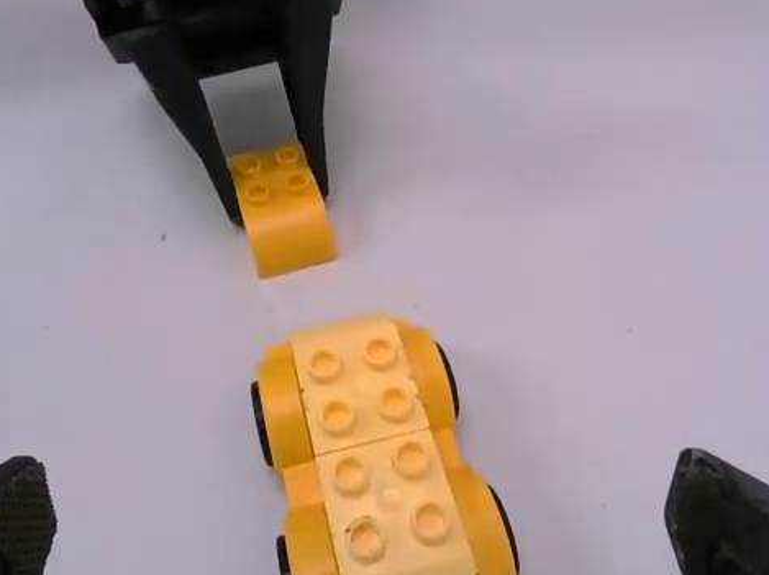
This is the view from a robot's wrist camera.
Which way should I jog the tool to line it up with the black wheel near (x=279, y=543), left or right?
left
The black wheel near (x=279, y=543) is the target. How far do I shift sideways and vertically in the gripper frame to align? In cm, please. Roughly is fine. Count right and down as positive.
-2, 7
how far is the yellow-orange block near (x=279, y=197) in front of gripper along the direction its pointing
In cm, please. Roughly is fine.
16
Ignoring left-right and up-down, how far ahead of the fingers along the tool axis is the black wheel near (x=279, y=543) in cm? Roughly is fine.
5
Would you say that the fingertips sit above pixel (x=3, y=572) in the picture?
yes
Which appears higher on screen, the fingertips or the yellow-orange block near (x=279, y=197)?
the yellow-orange block near (x=279, y=197)
